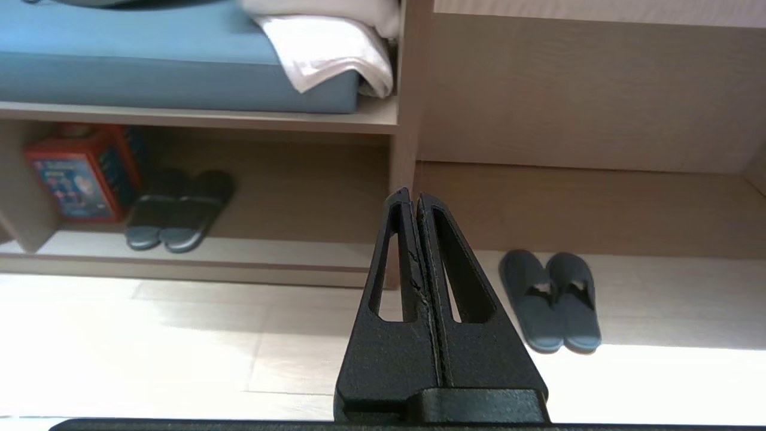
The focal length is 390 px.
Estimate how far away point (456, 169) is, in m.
1.249
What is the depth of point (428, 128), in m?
1.194
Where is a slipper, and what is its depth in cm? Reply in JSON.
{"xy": [522, 271], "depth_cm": 90.7}
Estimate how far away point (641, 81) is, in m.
1.085
